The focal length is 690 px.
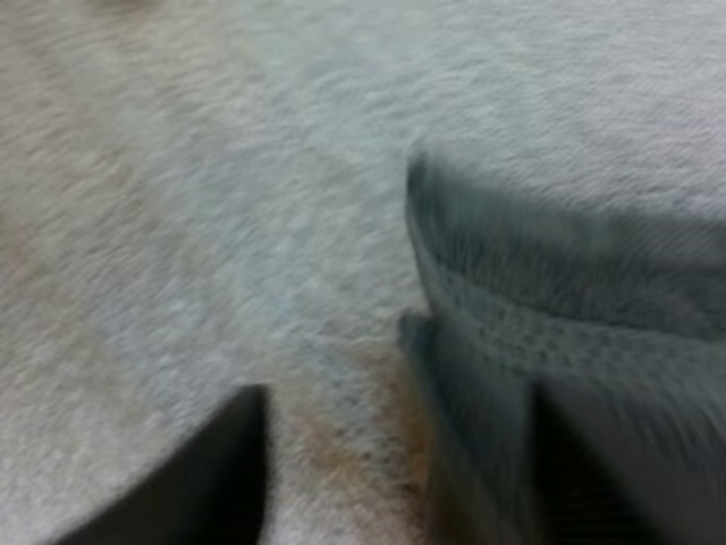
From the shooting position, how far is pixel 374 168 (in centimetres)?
23.7

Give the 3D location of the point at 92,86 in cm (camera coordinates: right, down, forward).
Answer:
(-9.9, -7.0, 24.7)

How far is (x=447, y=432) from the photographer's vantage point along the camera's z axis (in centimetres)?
22.5

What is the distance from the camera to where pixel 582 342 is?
0.229 metres

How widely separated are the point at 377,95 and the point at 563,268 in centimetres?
8.7

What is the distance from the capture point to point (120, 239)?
239 millimetres

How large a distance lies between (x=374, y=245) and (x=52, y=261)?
0.364 feet

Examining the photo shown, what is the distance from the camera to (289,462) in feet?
0.745

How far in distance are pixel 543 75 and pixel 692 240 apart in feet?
0.244

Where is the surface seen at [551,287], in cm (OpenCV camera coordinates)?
(6.1, 0.2, 23.3)

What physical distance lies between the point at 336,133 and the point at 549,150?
7.3cm

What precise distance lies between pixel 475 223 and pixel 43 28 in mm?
171

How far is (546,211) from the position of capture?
0.770 ft

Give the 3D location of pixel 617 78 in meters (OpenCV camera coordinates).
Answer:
(0.084, -0.069, 0.237)

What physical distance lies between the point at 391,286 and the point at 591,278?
67 millimetres

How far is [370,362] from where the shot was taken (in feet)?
0.758

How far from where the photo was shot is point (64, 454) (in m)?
0.232

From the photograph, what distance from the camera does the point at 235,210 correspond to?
0.238 meters
